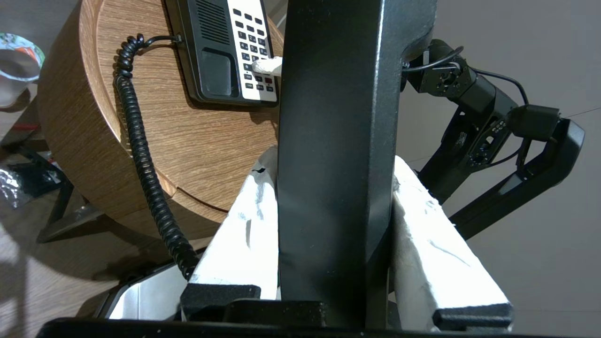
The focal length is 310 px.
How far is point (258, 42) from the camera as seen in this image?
445 millimetres

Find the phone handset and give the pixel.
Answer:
(333, 140)

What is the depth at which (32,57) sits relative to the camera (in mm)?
617

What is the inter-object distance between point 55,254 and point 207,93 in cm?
63.0

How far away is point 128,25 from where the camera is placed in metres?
0.338

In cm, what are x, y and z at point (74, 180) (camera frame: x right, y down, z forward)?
(-28.0, 0.8, 37.3)

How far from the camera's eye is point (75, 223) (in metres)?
0.556

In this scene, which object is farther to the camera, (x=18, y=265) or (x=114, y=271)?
(x=114, y=271)

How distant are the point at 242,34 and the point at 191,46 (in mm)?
91

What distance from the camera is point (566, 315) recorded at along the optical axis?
0.849 m

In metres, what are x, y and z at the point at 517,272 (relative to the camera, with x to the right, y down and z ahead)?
(0.651, 0.296, 0.896)

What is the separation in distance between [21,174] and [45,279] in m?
0.245

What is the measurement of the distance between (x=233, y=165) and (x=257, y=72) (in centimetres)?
14.0

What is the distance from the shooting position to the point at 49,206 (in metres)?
0.709

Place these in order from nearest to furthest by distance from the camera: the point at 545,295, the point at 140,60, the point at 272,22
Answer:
the point at 140,60 < the point at 272,22 < the point at 545,295

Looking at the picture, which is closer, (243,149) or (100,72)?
(100,72)

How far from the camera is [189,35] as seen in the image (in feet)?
1.168

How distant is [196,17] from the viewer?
360mm
